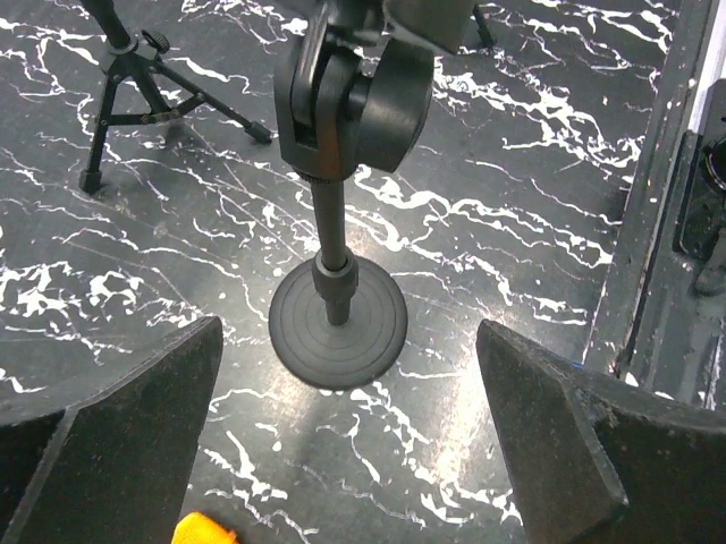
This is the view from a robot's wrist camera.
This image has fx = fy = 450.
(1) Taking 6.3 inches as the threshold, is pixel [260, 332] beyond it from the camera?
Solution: Yes
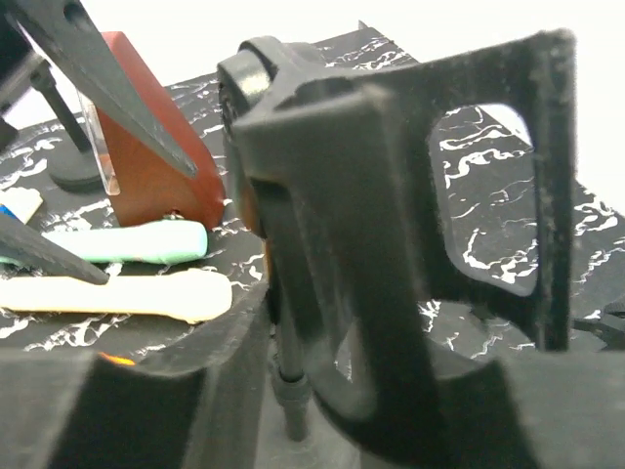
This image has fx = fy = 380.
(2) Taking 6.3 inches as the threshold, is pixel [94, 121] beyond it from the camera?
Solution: Yes
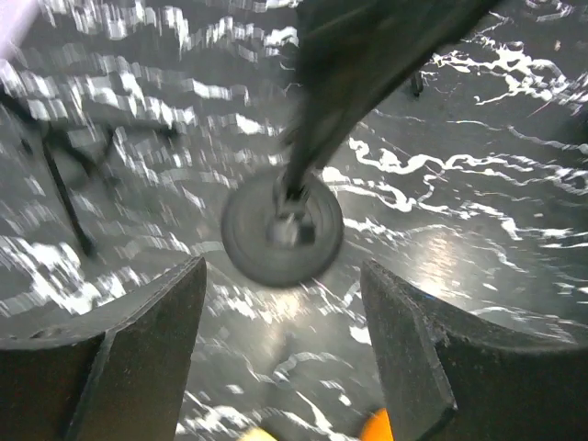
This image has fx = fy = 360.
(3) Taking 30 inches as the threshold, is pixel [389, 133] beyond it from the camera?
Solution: No
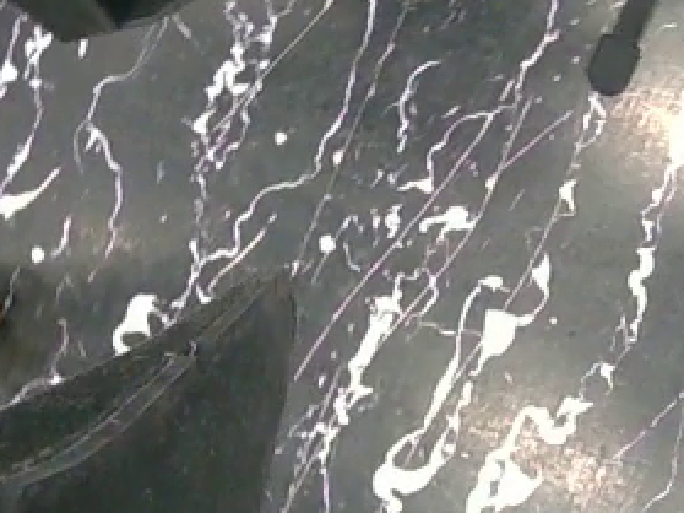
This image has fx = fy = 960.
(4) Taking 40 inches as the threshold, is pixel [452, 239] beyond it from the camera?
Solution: No
